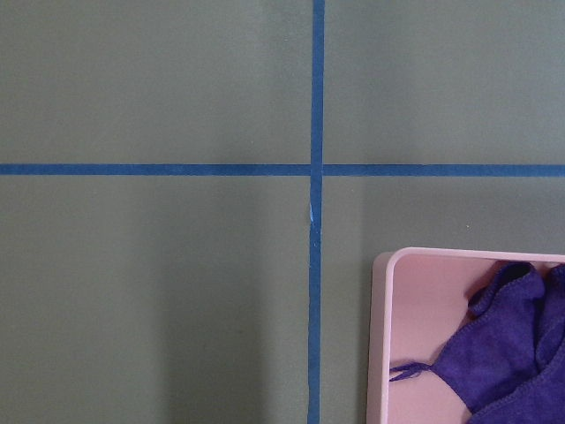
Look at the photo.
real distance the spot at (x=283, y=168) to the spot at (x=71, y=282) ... 21.3 cm
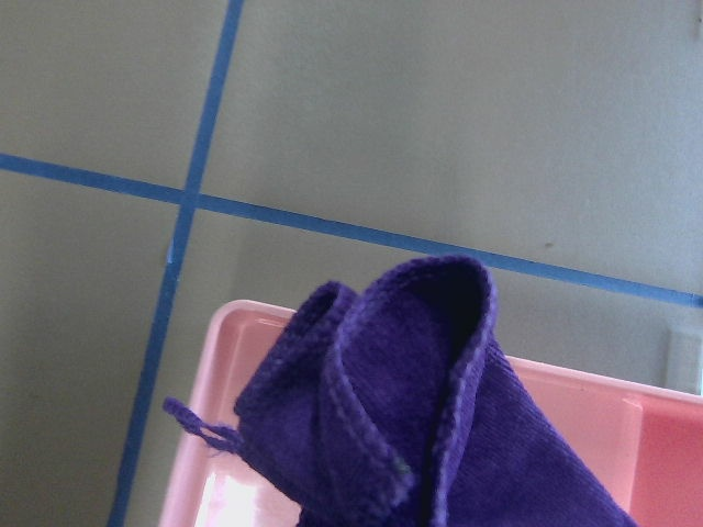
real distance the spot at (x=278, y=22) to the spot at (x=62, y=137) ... 16.5 cm
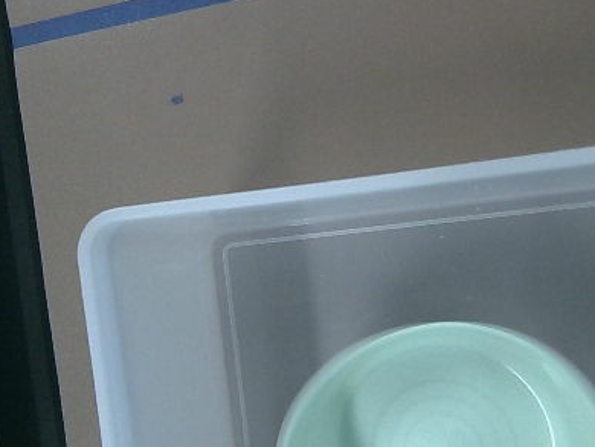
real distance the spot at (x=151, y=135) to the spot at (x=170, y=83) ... 2.5 cm
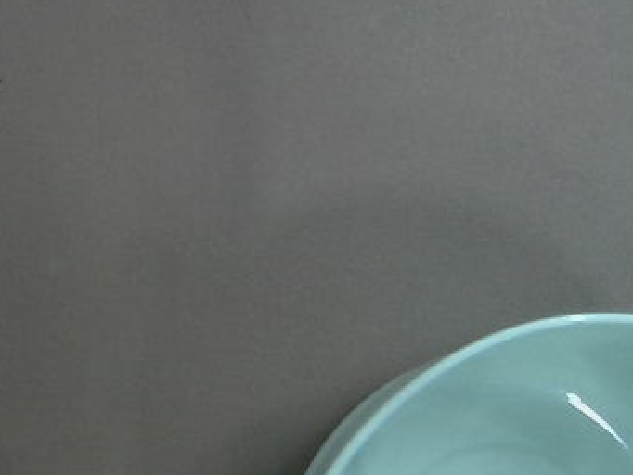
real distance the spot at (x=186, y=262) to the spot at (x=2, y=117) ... 5.0 cm
